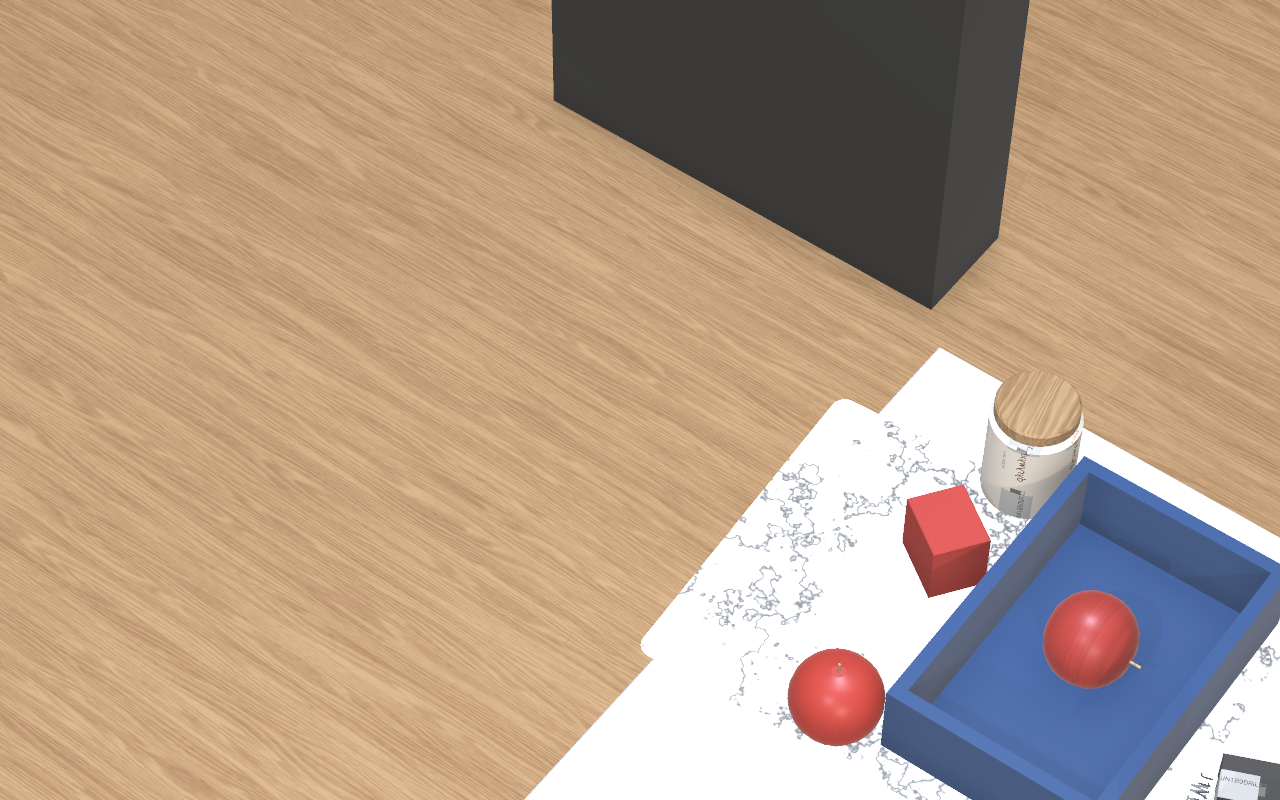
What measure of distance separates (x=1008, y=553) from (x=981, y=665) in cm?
9.7

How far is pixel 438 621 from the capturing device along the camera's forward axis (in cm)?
384.5

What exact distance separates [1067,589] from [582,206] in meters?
1.561

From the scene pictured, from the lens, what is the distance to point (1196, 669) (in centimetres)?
276.1

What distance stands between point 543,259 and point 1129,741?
1.635 metres

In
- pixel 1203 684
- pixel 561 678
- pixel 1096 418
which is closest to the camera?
pixel 1203 684

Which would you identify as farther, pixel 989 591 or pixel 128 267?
pixel 128 267

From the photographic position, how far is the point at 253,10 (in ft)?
14.685

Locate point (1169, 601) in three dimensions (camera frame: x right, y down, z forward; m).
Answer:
(0.446, 0.170, 2.804)

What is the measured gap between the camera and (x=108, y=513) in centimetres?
394.1

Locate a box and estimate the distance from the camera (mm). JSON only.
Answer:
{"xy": [946, 540], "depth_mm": 2770}

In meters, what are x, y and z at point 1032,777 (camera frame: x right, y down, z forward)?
(0.307, 0.295, 2.608)

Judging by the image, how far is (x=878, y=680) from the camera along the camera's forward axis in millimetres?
2685

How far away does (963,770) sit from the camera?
2.661 m

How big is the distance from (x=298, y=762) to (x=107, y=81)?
3.637 feet

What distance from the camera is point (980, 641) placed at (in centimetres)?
277.0

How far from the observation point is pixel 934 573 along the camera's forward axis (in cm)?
278.2

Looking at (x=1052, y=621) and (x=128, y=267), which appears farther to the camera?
(x=128, y=267)
